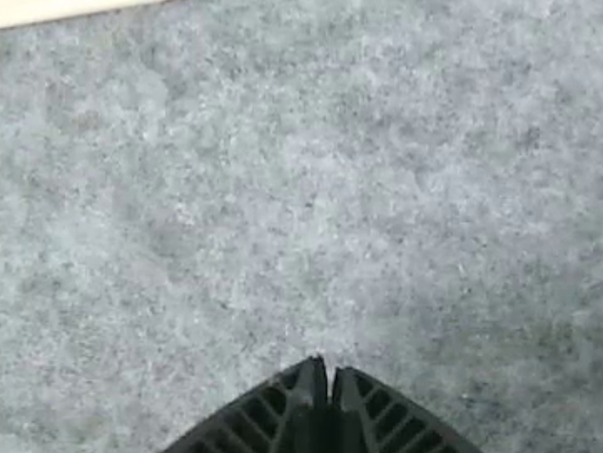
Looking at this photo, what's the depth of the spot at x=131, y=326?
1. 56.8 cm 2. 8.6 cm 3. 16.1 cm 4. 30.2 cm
3. 16.1 cm
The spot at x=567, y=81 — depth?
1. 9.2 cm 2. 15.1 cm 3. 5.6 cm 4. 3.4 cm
2. 15.1 cm
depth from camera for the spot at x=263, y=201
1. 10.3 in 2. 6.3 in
2. 6.3 in
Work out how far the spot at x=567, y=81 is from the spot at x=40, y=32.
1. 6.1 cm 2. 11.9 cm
2. 11.9 cm
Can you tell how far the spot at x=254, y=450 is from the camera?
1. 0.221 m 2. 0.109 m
2. 0.109 m
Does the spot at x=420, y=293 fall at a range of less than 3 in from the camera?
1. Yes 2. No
2. No
